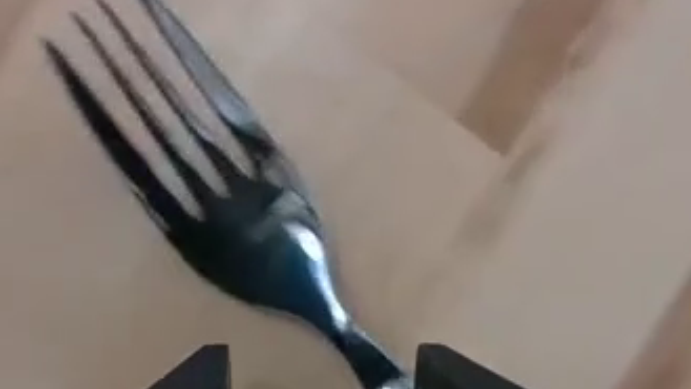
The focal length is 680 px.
### Depth reading at the fork at (x=223, y=190), in metres? Roughly is fine.
The fork at (x=223, y=190) sits about 0.11 metres away.

### Depth reading at pixel (x=129, y=312), in metres? Roughly is fine.
Pixel (x=129, y=312) sits about 0.10 metres away.

### Depth reading at pixel (x=51, y=26), in metres? Roughly is fine.
Pixel (x=51, y=26) sits about 0.10 metres away.

### Depth reading at pixel (x=456, y=205), in metres? Roughly is fine.
Pixel (x=456, y=205) sits about 0.12 metres away.

### Depth reading at pixel (x=341, y=234), in metres? Roughly is fine.
Pixel (x=341, y=234) sits about 0.11 metres away.

### Depth reading at pixel (x=148, y=318), in metres? Roughly is fine.
Pixel (x=148, y=318) sits about 0.10 metres away.

